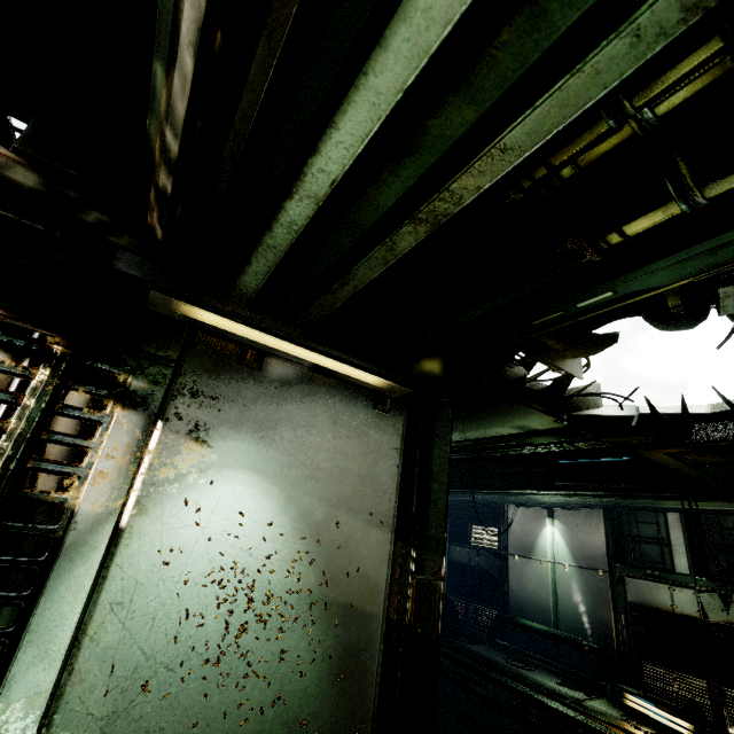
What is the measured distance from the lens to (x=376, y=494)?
2.49m

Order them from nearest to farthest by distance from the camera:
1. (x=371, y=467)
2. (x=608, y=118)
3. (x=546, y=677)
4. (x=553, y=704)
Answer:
(x=608, y=118), (x=371, y=467), (x=553, y=704), (x=546, y=677)

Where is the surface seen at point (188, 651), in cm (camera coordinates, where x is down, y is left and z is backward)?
(134, 84, -172)

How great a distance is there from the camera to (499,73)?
80cm

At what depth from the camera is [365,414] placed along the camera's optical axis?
2.61 metres

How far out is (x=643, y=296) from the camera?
2.06 m

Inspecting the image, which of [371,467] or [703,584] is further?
[703,584]

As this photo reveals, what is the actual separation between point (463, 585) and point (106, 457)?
15.7 m

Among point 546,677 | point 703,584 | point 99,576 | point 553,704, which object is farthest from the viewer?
point 546,677

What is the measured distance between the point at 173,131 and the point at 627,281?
7.36 feet

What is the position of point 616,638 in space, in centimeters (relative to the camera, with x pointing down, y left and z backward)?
(730, -671, -988)

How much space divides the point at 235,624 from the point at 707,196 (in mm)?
2577

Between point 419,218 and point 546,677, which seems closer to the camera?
point 419,218

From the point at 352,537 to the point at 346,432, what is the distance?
2.14 feet

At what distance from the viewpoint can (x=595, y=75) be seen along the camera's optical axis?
30.5 inches

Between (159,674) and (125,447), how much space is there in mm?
1028

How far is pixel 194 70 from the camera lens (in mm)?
1135

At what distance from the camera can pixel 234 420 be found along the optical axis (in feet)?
6.91

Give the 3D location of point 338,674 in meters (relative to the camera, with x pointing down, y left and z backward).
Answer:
(1.73, 0.16, -2.06)

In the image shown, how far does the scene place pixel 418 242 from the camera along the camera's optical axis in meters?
1.30

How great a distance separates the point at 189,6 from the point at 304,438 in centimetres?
195

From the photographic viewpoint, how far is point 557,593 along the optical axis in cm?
1142
